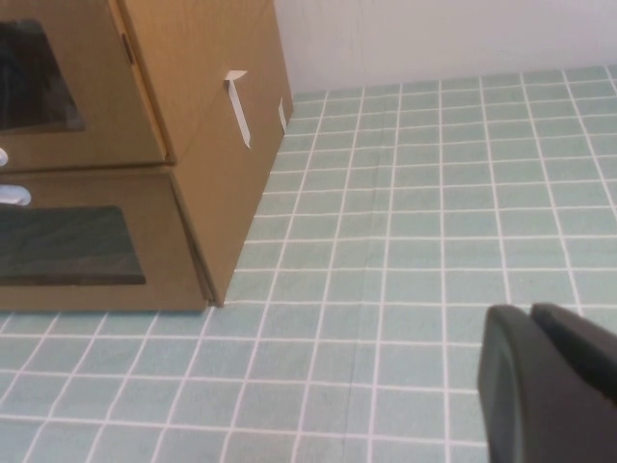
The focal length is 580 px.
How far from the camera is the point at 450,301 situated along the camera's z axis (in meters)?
0.451

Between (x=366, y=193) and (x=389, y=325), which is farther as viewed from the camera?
(x=366, y=193)

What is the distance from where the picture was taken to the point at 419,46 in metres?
0.718

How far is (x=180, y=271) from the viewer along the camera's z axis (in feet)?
1.505

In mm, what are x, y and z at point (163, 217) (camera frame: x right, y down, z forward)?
(-100, -15, 424)

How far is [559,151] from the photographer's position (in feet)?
1.892

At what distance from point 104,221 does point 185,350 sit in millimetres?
118

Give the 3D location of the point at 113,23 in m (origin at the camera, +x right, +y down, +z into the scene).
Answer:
(-0.107, -0.122, 0.334)

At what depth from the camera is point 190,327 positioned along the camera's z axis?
0.477 meters

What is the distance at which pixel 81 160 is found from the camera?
1.306ft

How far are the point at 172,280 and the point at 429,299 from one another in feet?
0.670

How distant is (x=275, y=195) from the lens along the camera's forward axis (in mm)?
604

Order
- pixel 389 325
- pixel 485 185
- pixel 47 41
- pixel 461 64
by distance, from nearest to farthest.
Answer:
pixel 47 41 → pixel 389 325 → pixel 485 185 → pixel 461 64

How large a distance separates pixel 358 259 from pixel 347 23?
350 millimetres

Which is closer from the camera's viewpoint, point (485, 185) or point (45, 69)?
point (45, 69)

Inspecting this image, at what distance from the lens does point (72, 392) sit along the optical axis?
0.446m

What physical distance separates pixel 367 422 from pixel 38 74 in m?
0.302
